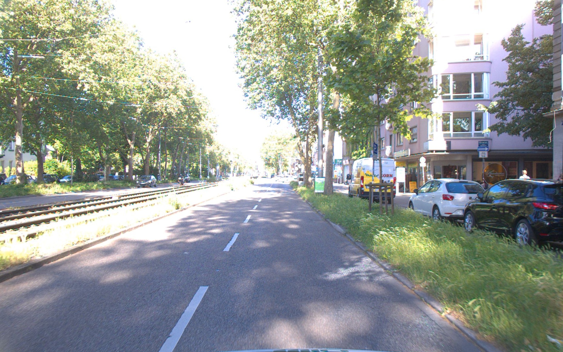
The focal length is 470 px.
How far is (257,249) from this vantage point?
9664 mm

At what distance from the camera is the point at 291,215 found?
722 inches

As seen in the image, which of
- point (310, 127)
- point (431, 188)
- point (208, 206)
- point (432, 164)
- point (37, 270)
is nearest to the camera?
point (37, 270)

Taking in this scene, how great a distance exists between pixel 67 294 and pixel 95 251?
10.6ft

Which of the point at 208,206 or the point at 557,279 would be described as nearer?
the point at 557,279

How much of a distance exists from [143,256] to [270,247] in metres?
2.57

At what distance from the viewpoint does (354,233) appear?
11.4 metres

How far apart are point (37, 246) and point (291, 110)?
36.4 m

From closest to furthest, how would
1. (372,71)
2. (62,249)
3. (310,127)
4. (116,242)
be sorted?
(62,249), (116,242), (372,71), (310,127)

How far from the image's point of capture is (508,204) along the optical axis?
422 inches

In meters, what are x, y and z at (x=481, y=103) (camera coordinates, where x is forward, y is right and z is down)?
(35.97, 14.81, -5.07)

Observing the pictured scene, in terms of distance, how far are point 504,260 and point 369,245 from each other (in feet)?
12.1

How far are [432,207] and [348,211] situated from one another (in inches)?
117

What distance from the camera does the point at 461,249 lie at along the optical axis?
808 centimetres

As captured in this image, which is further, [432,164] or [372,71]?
[432,164]

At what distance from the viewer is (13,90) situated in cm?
3673

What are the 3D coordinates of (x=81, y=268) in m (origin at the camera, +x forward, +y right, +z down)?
(7.60, -3.29, 1.46)

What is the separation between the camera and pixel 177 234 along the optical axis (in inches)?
465

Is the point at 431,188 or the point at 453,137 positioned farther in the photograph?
the point at 453,137

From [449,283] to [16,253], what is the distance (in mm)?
6421

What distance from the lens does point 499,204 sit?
11103 mm

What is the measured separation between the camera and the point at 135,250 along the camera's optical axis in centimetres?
921

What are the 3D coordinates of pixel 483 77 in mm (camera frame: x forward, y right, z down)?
(36093, 15081, -6948)
